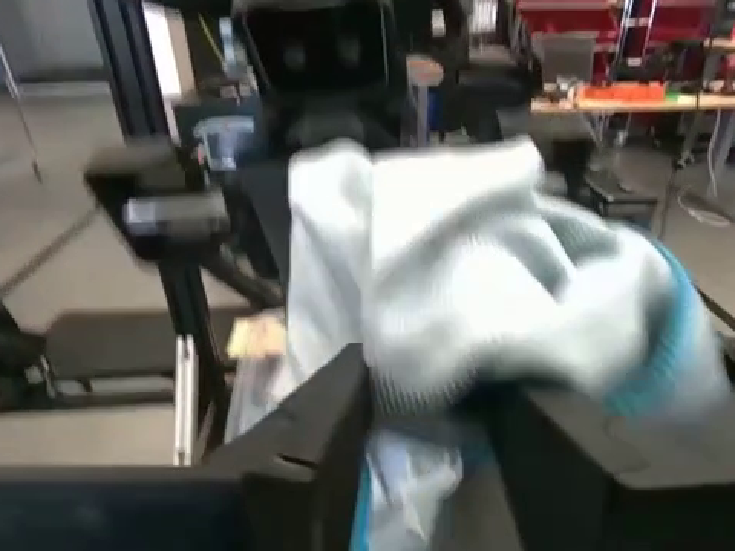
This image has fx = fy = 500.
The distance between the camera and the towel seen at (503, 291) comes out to 9.1 cm.
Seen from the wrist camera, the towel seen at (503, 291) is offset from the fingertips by 1.1 cm right.
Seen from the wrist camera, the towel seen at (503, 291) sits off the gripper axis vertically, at 2.2 cm up.
